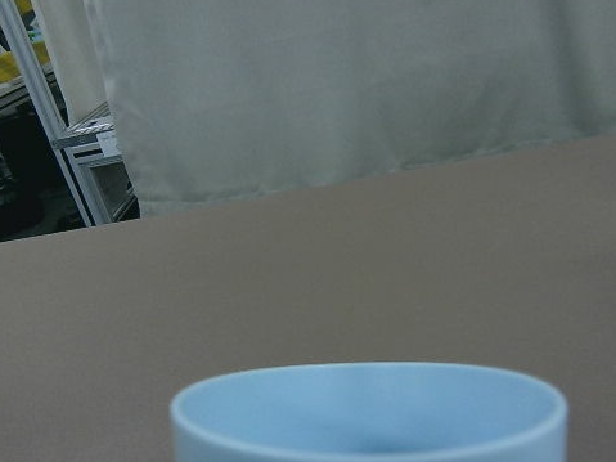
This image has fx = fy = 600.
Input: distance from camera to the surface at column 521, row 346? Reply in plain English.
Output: Looks like 32.6 cm.
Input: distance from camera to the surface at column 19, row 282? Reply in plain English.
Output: Looks like 54.2 cm.
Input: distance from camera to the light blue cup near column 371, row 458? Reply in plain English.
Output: Looks like 12.9 cm.
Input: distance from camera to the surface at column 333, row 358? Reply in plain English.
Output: Looks like 35.2 cm.
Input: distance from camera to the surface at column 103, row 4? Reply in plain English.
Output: Looks like 107.4 cm.
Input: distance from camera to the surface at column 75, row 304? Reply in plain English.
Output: Looks like 48.5 cm.
